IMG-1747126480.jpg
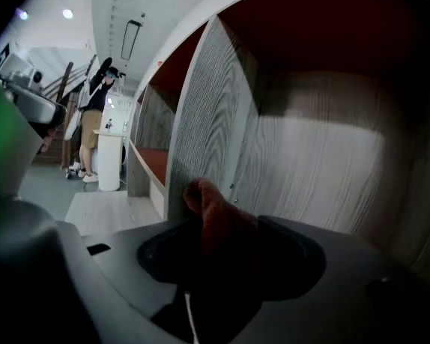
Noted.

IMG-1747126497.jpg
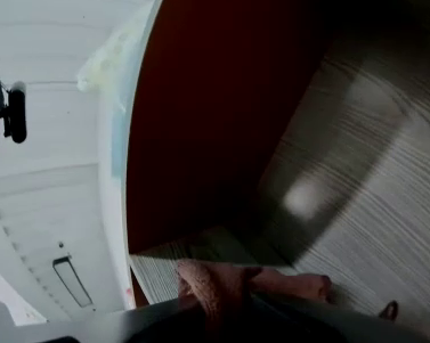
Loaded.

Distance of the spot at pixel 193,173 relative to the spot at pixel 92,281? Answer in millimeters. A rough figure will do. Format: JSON {"estimate_mm": 3362}
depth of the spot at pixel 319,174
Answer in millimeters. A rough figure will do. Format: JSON {"estimate_mm": 137}
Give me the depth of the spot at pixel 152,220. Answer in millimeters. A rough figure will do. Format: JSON {"estimate_mm": 119}
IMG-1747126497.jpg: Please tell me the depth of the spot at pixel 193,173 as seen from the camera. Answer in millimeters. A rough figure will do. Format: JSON {"estimate_mm": 121}
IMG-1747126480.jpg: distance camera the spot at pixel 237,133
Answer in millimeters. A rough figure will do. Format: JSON {"estimate_mm": 148}
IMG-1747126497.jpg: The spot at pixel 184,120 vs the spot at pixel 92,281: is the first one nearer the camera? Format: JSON {"estimate": true}
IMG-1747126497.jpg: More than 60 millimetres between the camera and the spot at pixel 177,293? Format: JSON {"estimate": true}
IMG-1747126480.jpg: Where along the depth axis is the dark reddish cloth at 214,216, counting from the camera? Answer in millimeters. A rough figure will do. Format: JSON {"estimate_mm": 85}
